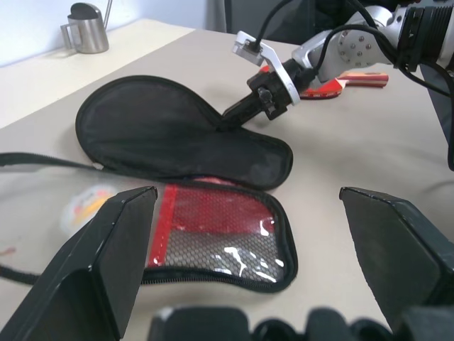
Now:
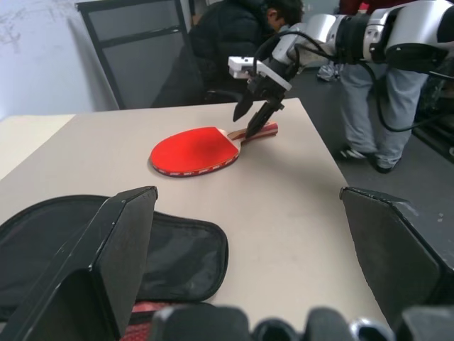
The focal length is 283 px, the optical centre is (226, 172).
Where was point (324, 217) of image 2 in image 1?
[409, 162]
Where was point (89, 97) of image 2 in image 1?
[203, 24]
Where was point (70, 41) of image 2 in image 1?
out of view
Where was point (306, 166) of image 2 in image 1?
[405, 120]
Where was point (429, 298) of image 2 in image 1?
on the gripper
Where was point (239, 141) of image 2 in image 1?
[344, 81]
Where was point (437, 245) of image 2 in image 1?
on the gripper
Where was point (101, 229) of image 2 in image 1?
on the gripper
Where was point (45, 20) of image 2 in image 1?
out of view
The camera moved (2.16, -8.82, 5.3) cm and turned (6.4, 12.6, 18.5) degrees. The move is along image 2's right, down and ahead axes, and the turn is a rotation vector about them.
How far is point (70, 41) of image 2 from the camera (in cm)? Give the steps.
In image 1: out of view, so can't triangulate
Depth ~ 98.0 cm
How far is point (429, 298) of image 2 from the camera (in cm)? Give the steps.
In image 1: it moves with the camera, so can't triangulate
Depth ~ 6.1 cm
